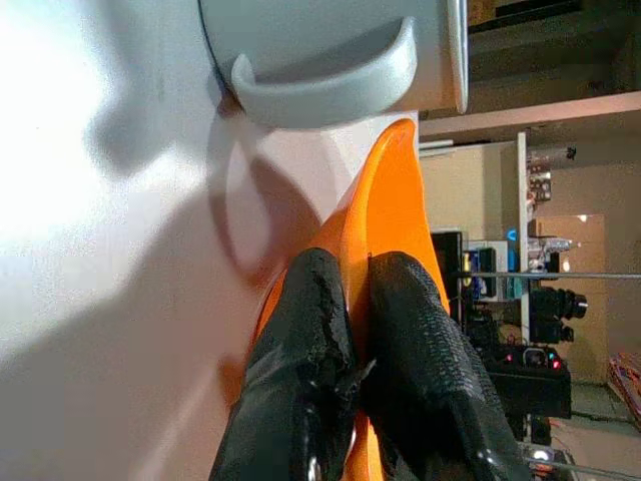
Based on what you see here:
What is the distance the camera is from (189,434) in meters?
0.124

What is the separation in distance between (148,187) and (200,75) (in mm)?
47

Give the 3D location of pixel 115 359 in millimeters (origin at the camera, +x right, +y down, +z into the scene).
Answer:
(-51, 30, 101)

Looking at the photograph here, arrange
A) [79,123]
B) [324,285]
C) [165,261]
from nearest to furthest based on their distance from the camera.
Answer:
[324,285] → [79,123] → [165,261]

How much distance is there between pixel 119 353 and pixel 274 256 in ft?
0.296

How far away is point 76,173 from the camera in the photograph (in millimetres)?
93

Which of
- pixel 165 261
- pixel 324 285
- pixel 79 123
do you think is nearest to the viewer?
pixel 324 285

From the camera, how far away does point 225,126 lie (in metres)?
0.150

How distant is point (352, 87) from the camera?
116mm

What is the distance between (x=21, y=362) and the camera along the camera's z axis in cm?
8.0

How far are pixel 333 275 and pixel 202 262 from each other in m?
0.072

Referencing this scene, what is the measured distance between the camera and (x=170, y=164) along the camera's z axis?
4.78 inches

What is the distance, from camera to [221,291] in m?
0.144

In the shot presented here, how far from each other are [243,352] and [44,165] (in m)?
0.096

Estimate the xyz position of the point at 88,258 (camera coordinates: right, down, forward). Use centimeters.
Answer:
(-5.4, 0.5, 9.5)

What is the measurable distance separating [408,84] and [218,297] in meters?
0.093

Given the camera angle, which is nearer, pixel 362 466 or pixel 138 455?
pixel 362 466

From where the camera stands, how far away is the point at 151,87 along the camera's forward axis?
11.6 cm

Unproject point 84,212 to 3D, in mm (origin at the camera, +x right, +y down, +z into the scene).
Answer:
(-55, -6, 94)

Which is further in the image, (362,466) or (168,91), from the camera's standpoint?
(168,91)

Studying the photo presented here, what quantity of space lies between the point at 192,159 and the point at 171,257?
33 millimetres

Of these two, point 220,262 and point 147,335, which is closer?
point 147,335

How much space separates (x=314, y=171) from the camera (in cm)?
23.7
